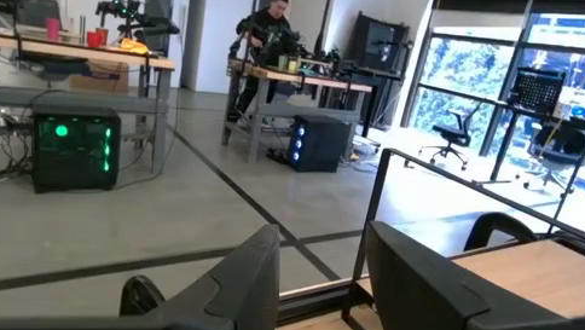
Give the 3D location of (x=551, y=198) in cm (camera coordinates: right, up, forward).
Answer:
(233.7, -30.6, 354.0)

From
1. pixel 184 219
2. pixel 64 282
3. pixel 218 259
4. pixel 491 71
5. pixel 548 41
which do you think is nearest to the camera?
pixel 64 282

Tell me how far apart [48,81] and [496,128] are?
4.233m

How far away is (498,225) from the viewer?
671 mm

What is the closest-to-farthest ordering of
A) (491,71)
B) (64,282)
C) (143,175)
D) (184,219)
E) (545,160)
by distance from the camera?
(64,282), (184,219), (143,175), (545,160), (491,71)

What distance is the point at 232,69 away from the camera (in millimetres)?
3602

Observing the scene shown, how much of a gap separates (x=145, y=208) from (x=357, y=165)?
2.366m

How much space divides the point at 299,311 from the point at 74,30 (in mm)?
3092

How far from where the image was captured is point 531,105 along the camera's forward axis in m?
3.687

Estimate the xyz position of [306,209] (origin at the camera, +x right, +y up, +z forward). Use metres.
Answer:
(0.099, -0.325, 2.838)

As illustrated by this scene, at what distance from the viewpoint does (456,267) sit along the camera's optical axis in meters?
0.075

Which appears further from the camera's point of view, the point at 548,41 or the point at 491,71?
the point at 491,71

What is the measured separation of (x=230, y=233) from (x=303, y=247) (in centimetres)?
44.0

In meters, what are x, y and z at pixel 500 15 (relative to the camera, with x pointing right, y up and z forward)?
(2.265, 1.629, 4.296)

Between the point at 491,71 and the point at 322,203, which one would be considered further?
the point at 491,71

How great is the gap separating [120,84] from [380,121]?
3.006m

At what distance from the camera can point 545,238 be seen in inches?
24.26

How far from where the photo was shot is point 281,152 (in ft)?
12.256

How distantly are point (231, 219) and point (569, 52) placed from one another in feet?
12.088

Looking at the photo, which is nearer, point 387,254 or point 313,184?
point 387,254

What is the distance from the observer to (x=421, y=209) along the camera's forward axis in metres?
3.159

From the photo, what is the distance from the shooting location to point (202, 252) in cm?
204.1

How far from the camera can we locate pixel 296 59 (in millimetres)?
3461
